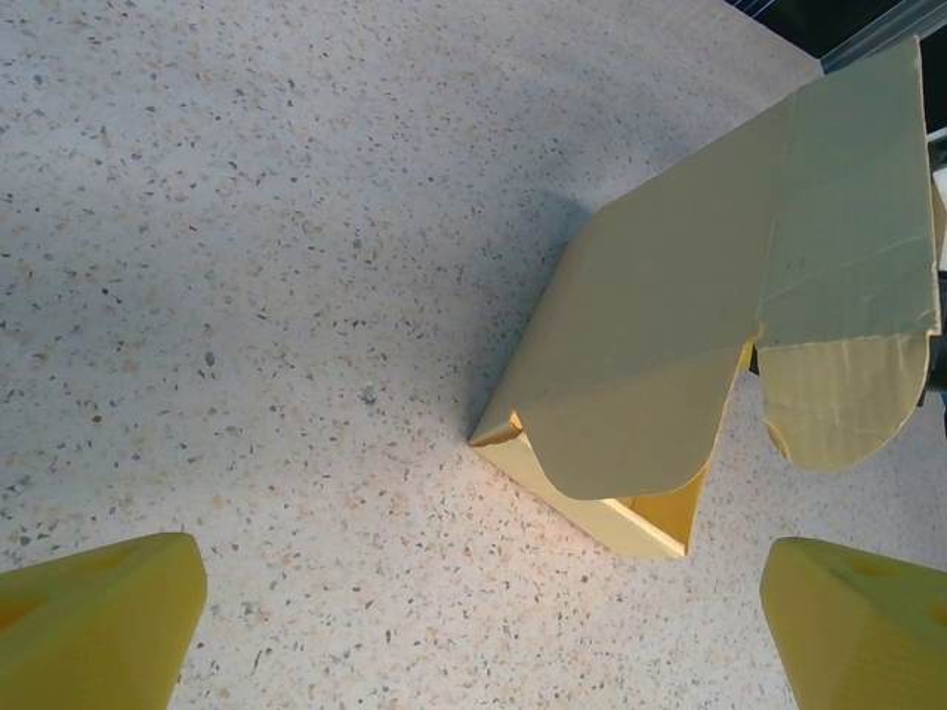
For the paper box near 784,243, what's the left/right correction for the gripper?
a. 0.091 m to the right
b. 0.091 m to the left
a.

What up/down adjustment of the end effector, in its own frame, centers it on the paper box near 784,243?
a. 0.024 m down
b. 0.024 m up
b.

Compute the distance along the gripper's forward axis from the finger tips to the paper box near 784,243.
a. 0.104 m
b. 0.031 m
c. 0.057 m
a.

